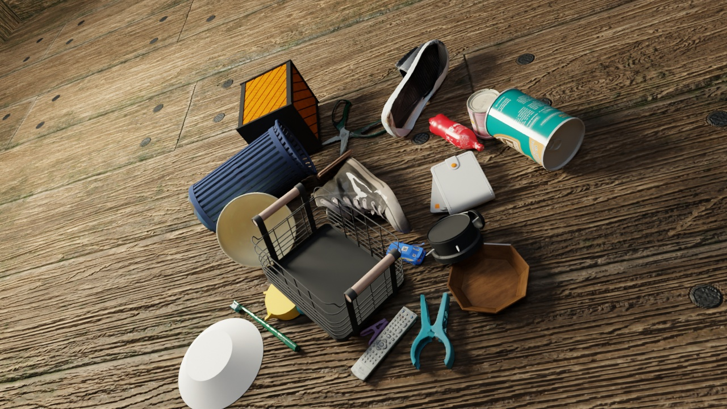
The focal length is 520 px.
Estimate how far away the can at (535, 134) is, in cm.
94.0
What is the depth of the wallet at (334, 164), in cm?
108.7
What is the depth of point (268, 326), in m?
0.938
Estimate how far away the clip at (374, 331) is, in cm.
85.8
